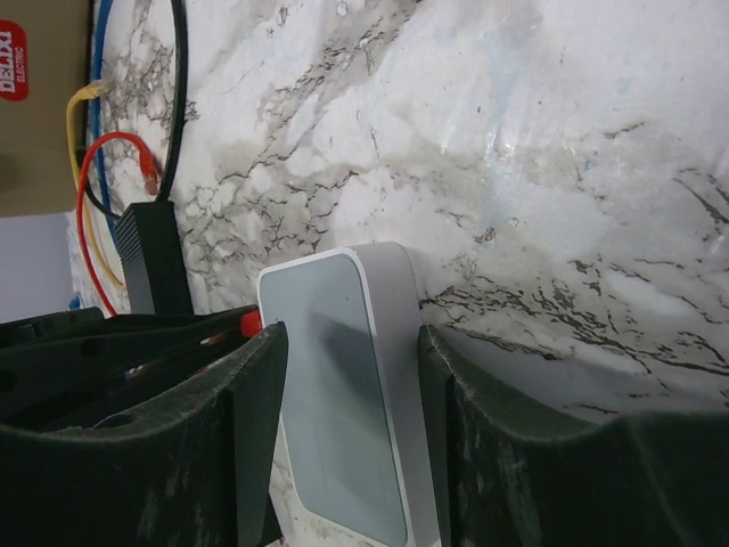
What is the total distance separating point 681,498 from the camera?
0.096 feet

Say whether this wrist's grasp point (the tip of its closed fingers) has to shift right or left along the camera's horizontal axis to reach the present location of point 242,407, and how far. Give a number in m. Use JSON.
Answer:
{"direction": "left", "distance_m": 0.022}

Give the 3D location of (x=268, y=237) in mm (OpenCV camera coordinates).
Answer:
(-50, -20, 225)

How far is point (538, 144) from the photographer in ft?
0.377

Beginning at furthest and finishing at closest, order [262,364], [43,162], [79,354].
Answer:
[43,162]
[79,354]
[262,364]

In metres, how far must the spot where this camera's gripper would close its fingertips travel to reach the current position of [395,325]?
0.017

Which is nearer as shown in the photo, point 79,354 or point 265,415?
point 265,415

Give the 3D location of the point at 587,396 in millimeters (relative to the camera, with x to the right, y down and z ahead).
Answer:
(56, 31, 114)

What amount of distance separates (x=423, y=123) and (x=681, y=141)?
72mm

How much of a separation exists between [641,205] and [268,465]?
0.113 metres

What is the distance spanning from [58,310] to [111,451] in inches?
34.45

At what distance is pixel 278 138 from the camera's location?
20.7 cm

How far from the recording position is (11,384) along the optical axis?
15.0cm

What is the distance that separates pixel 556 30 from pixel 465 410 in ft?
0.305

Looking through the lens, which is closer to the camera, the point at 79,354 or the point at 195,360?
the point at 79,354

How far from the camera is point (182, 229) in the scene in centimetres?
31.4

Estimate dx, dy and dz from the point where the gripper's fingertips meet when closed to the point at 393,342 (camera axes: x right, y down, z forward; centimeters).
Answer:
(1.4, 0.1, -0.8)

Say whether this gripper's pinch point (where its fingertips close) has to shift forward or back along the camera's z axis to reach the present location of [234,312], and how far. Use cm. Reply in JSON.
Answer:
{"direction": "forward", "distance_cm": 7.5}

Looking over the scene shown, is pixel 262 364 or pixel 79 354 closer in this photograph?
pixel 262 364

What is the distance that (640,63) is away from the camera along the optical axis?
96mm

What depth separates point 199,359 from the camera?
8.18 inches

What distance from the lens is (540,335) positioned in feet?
0.399

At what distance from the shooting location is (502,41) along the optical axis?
0.388 feet

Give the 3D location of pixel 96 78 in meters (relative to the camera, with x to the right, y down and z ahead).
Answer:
(-0.263, -0.192, 0.427)

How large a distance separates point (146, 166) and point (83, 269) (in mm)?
390

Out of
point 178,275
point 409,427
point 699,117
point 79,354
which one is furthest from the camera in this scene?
point 178,275

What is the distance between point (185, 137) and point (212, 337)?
148 millimetres
